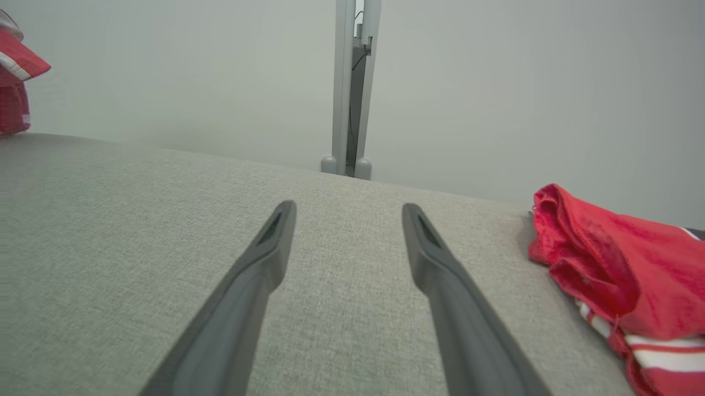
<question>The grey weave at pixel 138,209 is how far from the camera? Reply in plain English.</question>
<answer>The z-distance from the camera to the grey weave at pixel 138,209 is 218 millimetres.</answer>
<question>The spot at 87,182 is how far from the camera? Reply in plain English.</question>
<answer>The z-distance from the camera to the spot at 87,182 is 250 millimetres.</answer>
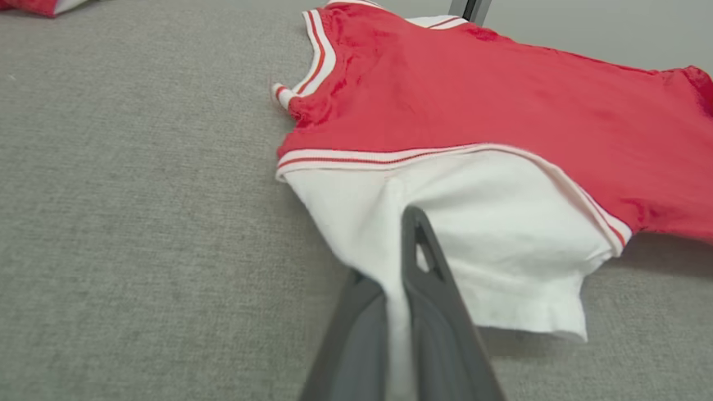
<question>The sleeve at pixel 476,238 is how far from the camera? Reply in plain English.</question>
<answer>The z-distance from the camera to the sleeve at pixel 476,238 is 137 millimetres.</answer>
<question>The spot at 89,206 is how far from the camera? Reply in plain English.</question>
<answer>The z-distance from the camera to the spot at 89,206 is 178 millimetres.</answer>
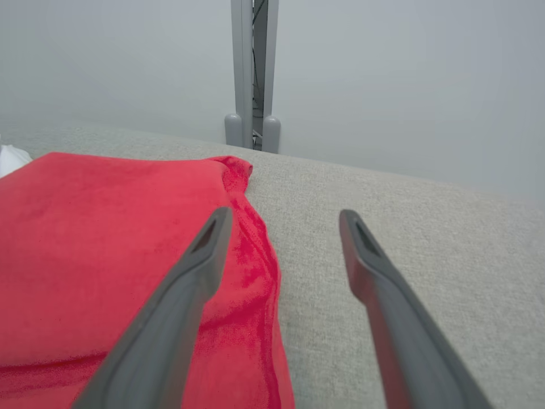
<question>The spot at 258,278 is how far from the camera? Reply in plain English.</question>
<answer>The z-distance from the camera to the spot at 258,278 is 152 millimetres.</answer>
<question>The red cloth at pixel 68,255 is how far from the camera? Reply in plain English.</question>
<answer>The z-distance from the camera to the red cloth at pixel 68,255 is 142 millimetres.</answer>
